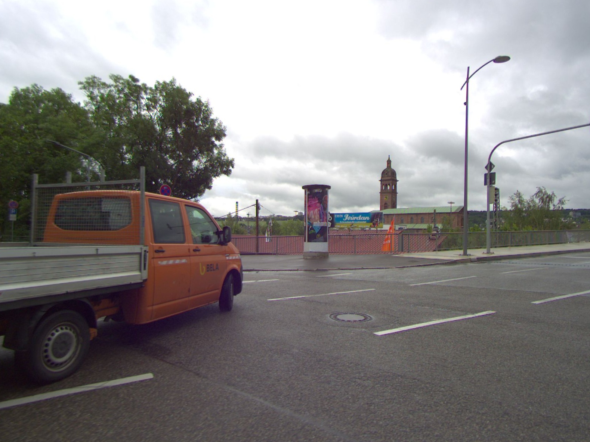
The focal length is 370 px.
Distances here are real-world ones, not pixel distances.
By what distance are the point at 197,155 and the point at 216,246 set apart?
2147 cm

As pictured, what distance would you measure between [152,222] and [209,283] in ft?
4.49

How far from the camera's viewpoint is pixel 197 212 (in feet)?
19.0

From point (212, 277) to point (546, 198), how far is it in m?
47.0

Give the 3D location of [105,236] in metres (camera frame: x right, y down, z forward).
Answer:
(-2.18, 0.17, 4.10)

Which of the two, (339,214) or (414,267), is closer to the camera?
(414,267)

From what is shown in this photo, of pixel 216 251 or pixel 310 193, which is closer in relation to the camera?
pixel 216 251

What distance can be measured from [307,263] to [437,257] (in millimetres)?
5845

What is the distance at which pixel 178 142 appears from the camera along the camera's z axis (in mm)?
28523

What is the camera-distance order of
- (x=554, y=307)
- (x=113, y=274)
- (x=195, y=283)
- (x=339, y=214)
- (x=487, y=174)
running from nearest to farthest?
(x=113, y=274)
(x=195, y=283)
(x=554, y=307)
(x=487, y=174)
(x=339, y=214)

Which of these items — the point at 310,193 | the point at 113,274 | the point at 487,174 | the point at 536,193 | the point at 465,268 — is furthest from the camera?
the point at 536,193

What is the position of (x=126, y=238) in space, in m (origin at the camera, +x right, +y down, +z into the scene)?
(-1.96, 0.20, 4.16)

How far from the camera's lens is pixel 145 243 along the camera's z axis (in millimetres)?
4424

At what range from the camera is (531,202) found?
44359mm

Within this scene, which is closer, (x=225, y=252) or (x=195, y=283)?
(x=195, y=283)

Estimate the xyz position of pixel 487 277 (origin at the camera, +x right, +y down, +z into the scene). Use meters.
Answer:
(5.47, 1.57, 10.90)

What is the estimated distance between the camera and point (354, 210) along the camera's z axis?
51446mm

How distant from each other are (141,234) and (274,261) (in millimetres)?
12232

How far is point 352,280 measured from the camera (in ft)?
34.9

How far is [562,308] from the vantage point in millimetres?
7016

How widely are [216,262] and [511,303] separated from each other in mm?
5683

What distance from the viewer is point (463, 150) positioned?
17978 millimetres

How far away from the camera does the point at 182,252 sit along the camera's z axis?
5.10 meters
